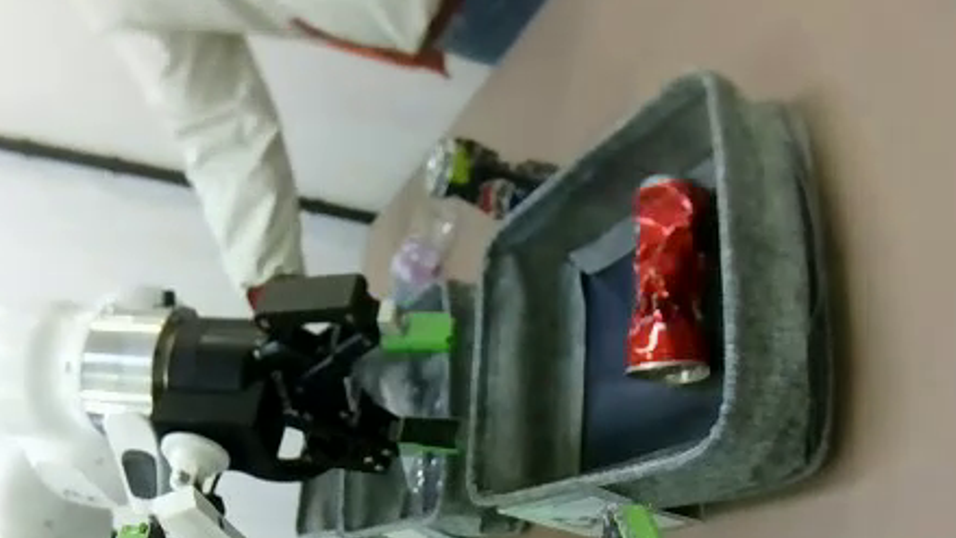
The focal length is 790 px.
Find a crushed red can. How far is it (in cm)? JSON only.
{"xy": [669, 347], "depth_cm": 42.0}
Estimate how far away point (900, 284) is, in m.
0.32
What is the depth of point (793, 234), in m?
0.35
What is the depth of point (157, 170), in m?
2.04
